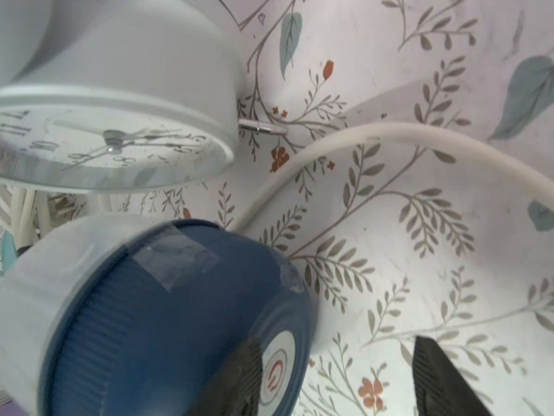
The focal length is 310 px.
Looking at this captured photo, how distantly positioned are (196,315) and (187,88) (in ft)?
0.24

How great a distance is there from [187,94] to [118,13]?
0.03 m

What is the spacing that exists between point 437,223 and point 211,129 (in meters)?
0.10

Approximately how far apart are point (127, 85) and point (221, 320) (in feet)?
0.24

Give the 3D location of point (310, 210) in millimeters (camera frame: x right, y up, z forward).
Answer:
(19, -1, 159)

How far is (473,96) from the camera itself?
10.6cm

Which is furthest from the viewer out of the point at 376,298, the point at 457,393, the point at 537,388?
the point at 376,298

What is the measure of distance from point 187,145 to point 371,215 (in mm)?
99

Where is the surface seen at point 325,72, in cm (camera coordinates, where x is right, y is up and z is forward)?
(2.5, 6.4, 15.0)

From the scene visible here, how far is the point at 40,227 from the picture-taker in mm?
319

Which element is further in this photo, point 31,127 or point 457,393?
point 31,127

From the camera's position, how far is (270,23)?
172 millimetres

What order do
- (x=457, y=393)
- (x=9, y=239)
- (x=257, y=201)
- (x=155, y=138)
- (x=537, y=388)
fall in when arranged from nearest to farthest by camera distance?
(x=457, y=393) → (x=537, y=388) → (x=155, y=138) → (x=257, y=201) → (x=9, y=239)

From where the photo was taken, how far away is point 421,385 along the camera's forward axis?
0.09 metres

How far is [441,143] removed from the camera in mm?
115

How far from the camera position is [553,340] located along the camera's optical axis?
9.4 cm

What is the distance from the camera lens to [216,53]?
12.9cm

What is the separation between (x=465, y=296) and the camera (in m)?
0.11

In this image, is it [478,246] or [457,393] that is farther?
[478,246]

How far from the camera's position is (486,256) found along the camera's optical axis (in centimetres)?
10.6

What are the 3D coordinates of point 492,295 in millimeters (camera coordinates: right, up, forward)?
(81, -31, 106)

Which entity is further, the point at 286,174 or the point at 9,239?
the point at 9,239
